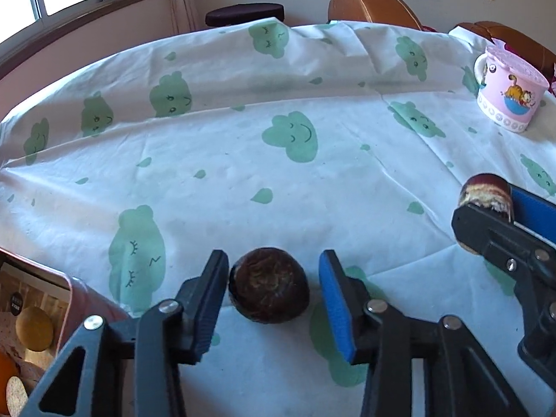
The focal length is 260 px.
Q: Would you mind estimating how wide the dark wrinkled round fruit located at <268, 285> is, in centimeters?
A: 3.5 centimeters
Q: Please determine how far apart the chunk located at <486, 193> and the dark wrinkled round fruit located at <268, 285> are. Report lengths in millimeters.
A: 111 millimeters
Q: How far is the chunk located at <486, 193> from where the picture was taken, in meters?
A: 0.092 meters
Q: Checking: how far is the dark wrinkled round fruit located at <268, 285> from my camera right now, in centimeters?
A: 10.6 centimeters
